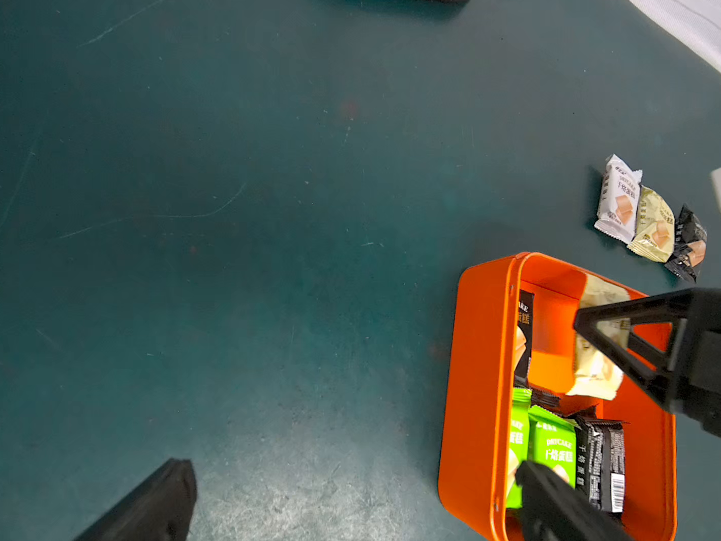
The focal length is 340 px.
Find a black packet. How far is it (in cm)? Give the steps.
Pixel: (688, 255)
Opposite edges: (680, 276), (696, 216)
Span in the image = √((696 - 680)² + (276 - 216)²) = 62 px
Real span ≈ 7.0 cm
Distance = focal length × real span / span in the image = 340 × 7.0 / 62 = 38.4 cm
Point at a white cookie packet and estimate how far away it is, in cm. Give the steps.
Pixel: (620, 183)
Opposite edges: (613, 237), (626, 165)
Span in the image = √((626 - 613)² + (237 - 165)²) = 73 px
Real span ≈ 8.0 cm
Distance = focal length × real span / span in the image = 340 × 8.0 / 73 = 37.3 cm
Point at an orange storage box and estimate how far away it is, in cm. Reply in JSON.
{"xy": [491, 283], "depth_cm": 24.0}
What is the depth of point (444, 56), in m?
0.301
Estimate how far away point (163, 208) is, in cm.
20.0
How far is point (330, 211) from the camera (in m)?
0.241
